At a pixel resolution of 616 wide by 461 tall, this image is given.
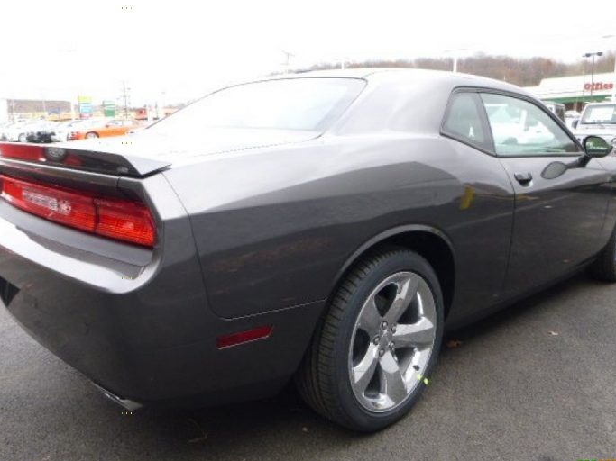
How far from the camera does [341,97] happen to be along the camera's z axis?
96.5 inches

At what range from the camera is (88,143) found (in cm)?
224

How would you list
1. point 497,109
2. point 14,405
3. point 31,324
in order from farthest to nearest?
point 497,109
point 14,405
point 31,324

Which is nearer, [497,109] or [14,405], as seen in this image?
[14,405]

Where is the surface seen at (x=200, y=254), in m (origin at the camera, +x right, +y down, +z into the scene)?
(-0.32, 0.07, 1.61)

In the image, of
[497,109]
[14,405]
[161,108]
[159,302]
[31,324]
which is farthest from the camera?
[161,108]

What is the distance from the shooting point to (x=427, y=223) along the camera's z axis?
2273 millimetres

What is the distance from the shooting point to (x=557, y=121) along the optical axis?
3483 millimetres

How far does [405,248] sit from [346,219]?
434mm

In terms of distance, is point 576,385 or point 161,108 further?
point 161,108

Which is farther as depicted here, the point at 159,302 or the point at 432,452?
the point at 432,452

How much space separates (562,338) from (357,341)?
1655 mm

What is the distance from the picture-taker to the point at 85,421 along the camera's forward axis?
2.32 metres

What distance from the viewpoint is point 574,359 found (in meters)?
2.93

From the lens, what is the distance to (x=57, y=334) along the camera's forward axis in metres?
1.91

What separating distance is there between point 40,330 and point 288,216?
3.50 feet

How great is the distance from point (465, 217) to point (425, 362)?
2.26ft

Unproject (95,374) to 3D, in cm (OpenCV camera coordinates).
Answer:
(-72, 48, 179)

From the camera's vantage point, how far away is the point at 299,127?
232cm

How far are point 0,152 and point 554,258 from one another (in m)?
2.99

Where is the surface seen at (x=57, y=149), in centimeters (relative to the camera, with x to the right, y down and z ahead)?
(-92, -29, 195)

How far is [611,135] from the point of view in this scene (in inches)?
394

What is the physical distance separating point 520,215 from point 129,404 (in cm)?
207
